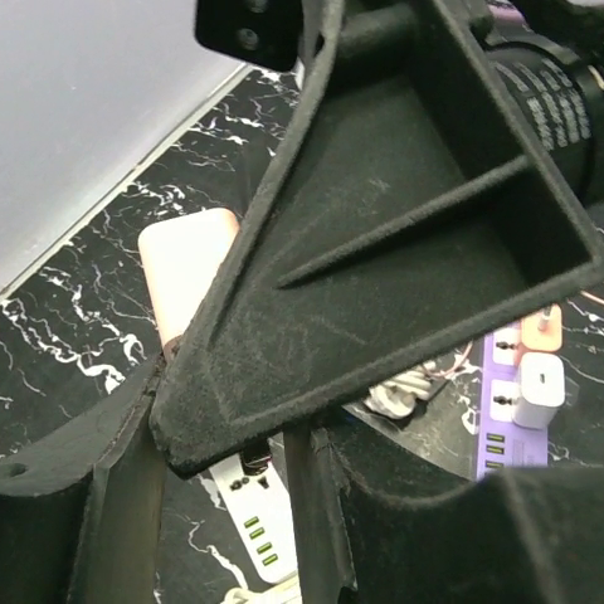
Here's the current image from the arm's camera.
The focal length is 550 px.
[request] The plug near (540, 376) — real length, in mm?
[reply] 56 millimeters
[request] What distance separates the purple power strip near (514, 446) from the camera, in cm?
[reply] 41.4 centimeters
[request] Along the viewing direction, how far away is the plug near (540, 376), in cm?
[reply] 39.3 centimeters
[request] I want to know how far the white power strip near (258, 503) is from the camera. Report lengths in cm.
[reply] 43.6 centimeters
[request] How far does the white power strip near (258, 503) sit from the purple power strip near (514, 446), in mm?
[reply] 203 millimeters
